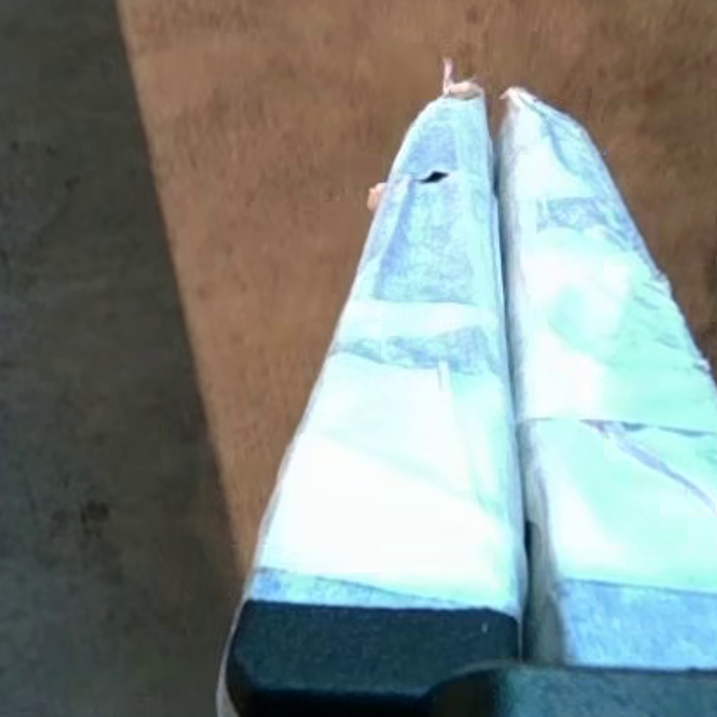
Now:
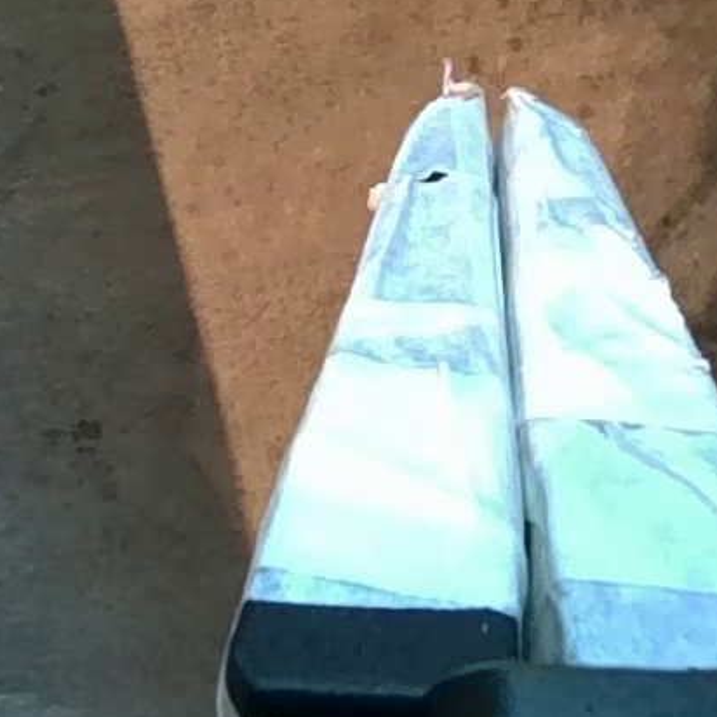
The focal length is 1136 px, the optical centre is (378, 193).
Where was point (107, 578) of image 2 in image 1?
[109, 663]
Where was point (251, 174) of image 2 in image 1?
[257, 261]
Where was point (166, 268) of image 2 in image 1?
[176, 351]
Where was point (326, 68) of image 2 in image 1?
[327, 162]
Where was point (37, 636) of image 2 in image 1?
out of view
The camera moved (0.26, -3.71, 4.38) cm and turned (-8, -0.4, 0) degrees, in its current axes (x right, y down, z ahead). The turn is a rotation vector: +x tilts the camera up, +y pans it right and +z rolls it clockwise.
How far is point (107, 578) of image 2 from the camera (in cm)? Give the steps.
Same point in image 1: (109, 663)
Lens distortion: small
With the camera's turn undone = (109, 663) rotated by (8, 0.4, 0) degrees = (129, 486)
Shift in y = 486 - 578 = -92 px
Pixels from centre = 486 - 193 = 293 px
Depth = (focal length · move down - pixels from centre · move ahead) / shift = (1136 · (-3.71) - 293 · 4.38) / (-92) = (-4214.56 - 1283.34) / (-92) = -5497.9 / (-92) = 59.8 cm
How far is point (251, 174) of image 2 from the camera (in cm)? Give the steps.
Same point in image 1: (257, 261)
Lens distortion: small
With the camera's turn undone = (257, 261) rotated by (8, 0.4, 0) degrees = (265, 102)
Shift in y = 102 - 174 = -72 px
Pixels from centre = 102 - 193 = -91 px
Depth = (focal length · move down - pixels from centre · move ahead) / shift = (1136 · (-3.71) - (-91) · 4.38) / (-72) = (-4214.56 - (-398.58)) / (-72) = -3815.98 / (-72) = 53.0 cm
